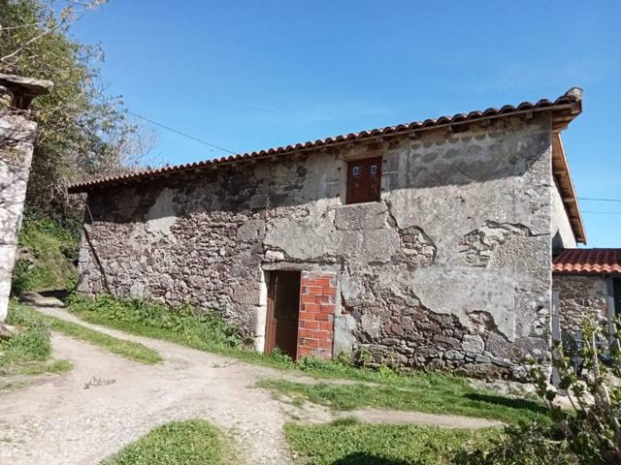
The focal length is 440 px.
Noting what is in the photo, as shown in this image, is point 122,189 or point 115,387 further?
point 122,189

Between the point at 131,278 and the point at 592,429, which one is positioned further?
the point at 131,278

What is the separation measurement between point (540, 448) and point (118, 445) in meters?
3.02

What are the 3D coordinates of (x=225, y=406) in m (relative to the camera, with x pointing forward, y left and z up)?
(4.59, 0.89, -1.82)

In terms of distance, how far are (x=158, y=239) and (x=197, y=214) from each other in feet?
4.47

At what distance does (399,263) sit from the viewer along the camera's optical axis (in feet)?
23.6

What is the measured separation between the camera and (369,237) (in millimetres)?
7551

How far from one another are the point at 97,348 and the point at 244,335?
8.78 feet

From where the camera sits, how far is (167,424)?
3.81m

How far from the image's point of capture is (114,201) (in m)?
11.7

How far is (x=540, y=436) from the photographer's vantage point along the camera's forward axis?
3041 mm

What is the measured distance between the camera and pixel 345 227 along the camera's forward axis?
7836 mm

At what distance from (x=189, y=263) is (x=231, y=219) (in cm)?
146

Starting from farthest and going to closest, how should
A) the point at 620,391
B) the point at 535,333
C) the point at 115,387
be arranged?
1. the point at 535,333
2. the point at 115,387
3. the point at 620,391

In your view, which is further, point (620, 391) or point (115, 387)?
point (115, 387)

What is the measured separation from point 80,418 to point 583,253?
9689 millimetres

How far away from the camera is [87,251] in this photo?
1213 cm

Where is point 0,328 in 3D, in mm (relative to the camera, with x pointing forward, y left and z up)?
(5742, 4045, -1260)

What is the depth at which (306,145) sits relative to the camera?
8195mm

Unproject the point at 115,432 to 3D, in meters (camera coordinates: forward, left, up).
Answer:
(3.65, 1.61, -1.66)

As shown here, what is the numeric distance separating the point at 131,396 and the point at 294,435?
194cm

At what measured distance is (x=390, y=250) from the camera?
24.0 feet

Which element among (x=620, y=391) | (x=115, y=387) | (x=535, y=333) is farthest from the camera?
(x=535, y=333)
